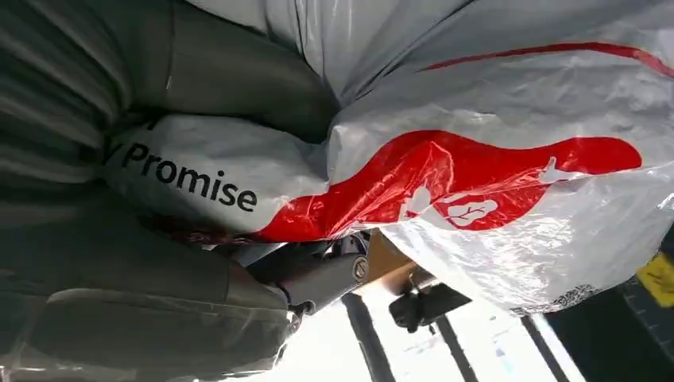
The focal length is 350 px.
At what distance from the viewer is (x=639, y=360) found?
0.703 ft

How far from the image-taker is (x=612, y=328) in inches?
8.83

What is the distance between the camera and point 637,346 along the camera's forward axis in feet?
0.71

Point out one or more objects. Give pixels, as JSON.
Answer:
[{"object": "parcel", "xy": [477, 159]}]

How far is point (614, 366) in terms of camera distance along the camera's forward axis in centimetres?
21.7

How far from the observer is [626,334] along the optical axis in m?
0.22
